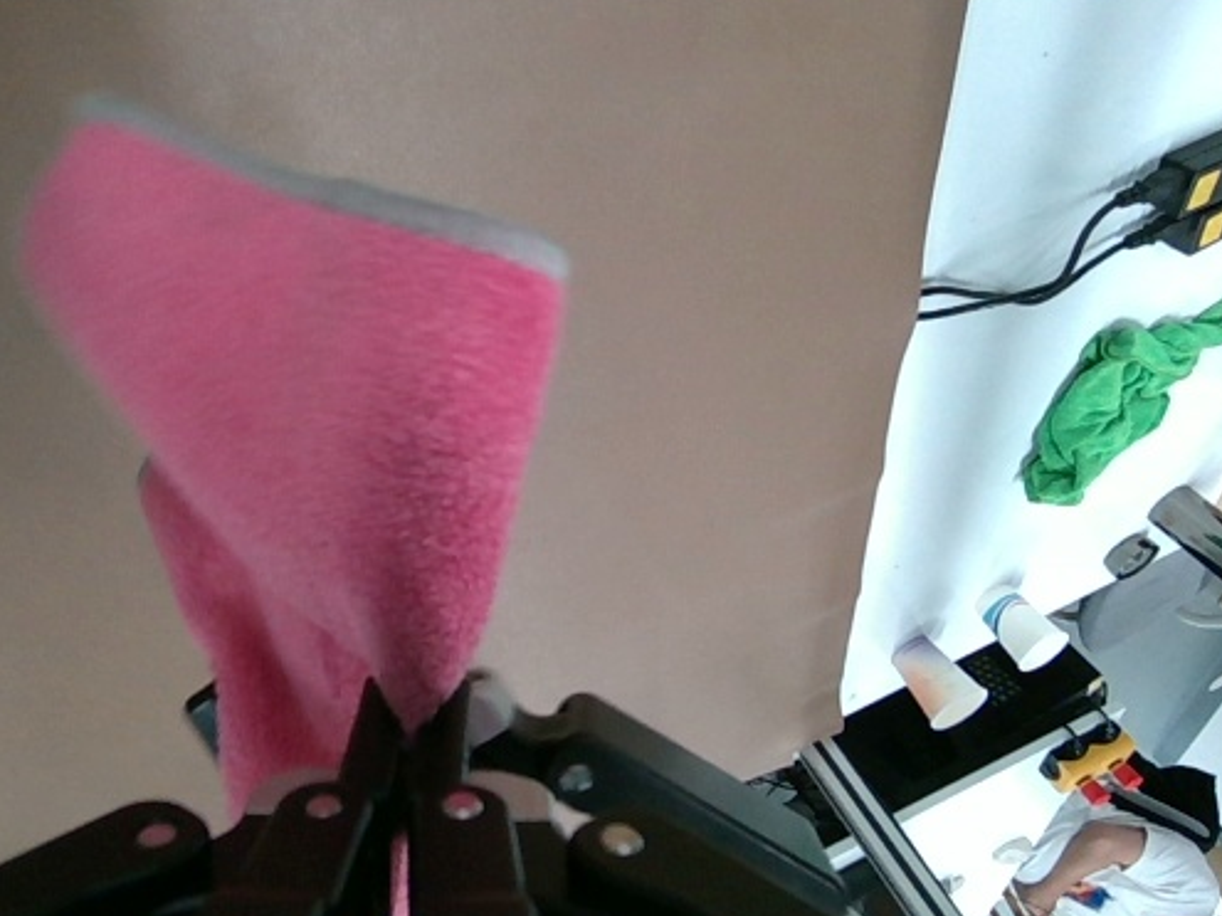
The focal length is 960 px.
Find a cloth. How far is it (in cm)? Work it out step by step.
Pixel: (1114, 398)
Edges: (1028, 491), (1180, 319)
Size in the image = sqrt((1180 - 1028)**2 + (491 - 319)**2) = 230 px
Physical size ~ 20.9 cm
Depth = focal length * physical size / size in the image = 960 * 20.9 / 230 = 87.2 cm
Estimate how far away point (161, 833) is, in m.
0.11
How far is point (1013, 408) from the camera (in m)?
0.88
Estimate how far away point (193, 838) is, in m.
0.11
